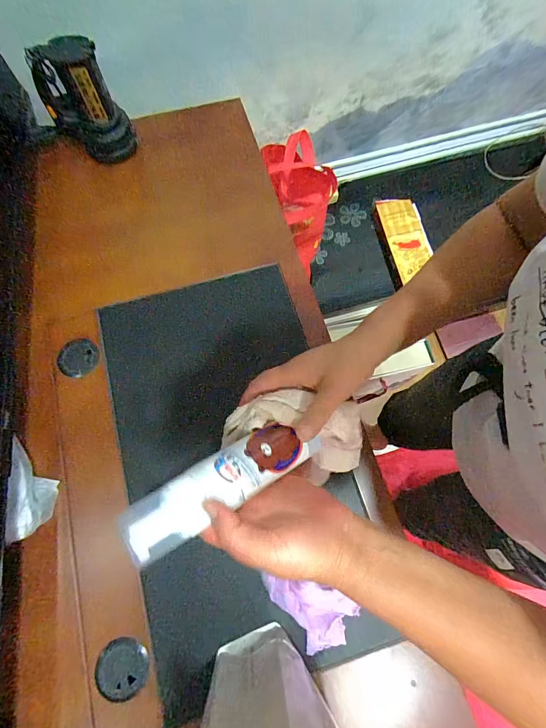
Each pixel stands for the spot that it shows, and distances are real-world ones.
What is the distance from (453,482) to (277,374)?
1.989 ft

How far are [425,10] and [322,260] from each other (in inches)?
21.64

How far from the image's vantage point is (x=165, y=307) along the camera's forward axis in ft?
1.940

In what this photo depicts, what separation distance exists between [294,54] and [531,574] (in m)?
1.016

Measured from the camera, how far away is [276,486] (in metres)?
0.312

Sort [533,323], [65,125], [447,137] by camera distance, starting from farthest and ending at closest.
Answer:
[447,137] → [65,125] → [533,323]

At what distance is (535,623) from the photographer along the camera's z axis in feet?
0.789

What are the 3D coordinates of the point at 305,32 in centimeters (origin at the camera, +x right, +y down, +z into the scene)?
(6.4, -66.2, 69.5)

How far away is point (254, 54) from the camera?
0.707 meters

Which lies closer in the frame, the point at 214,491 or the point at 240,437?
the point at 214,491

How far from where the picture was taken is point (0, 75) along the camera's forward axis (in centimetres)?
58.3

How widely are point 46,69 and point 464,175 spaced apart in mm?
1270

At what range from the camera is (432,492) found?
763 mm

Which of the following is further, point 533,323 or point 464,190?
point 464,190

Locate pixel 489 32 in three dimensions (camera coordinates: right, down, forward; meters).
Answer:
(0.509, -0.777, 0.817)

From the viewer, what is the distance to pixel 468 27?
79.2 cm

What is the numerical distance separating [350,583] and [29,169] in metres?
0.840

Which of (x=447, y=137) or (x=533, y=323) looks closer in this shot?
(x=533, y=323)

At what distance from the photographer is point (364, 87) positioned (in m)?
0.845

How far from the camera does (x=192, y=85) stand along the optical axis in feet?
2.582

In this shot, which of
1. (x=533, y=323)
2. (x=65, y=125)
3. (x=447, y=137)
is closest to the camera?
(x=533, y=323)

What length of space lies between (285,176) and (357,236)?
15.54 inches

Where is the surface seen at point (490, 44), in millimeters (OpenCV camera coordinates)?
(528, -776, 844)
